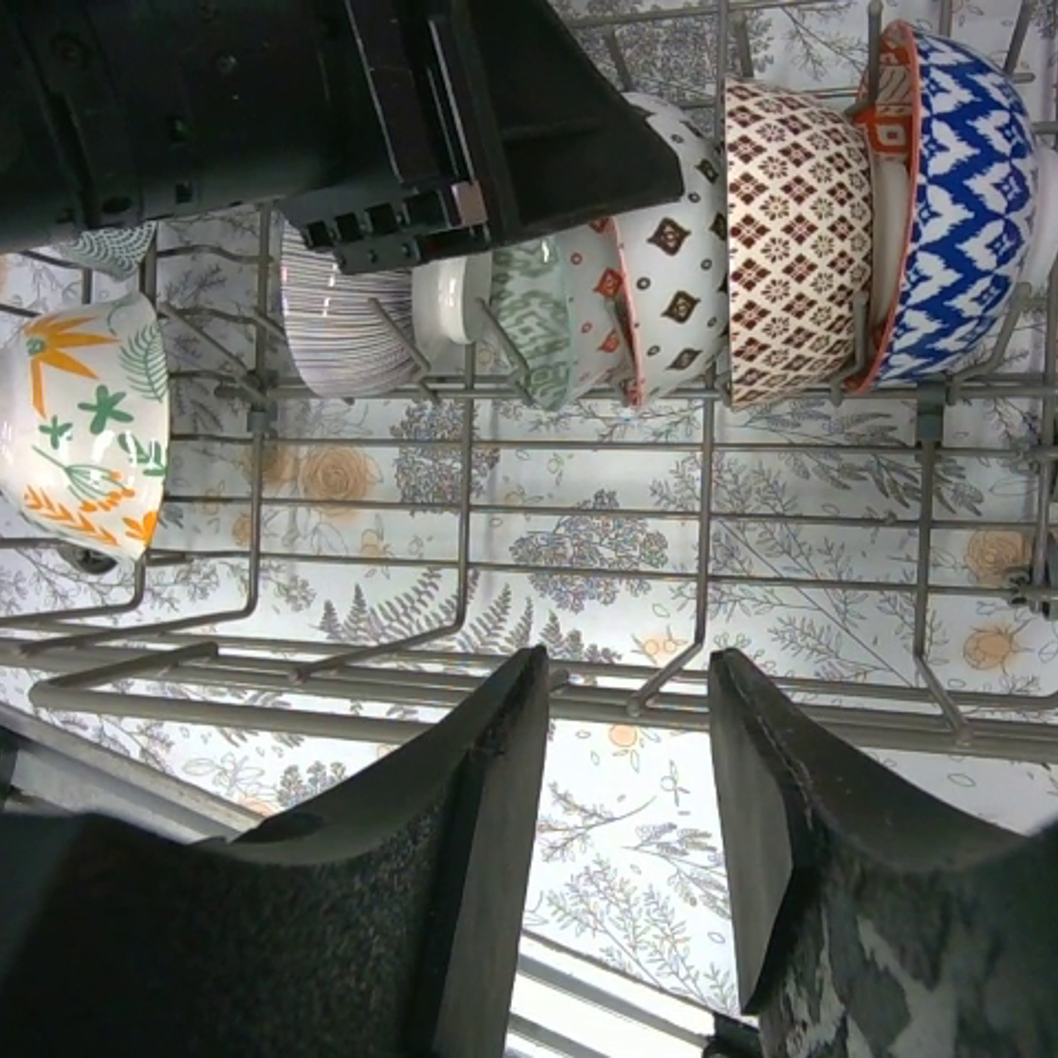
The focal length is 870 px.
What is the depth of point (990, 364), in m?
0.301
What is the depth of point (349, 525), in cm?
43.9
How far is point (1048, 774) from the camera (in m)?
0.365
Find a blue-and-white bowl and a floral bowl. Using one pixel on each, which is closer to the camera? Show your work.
Blue-and-white bowl: at (955, 199), depth ≈ 23.8 cm
Floral bowl: at (73, 419), depth ≈ 33.4 cm
Compare the depths: 23.8 < 33.4
Closer: blue-and-white bowl
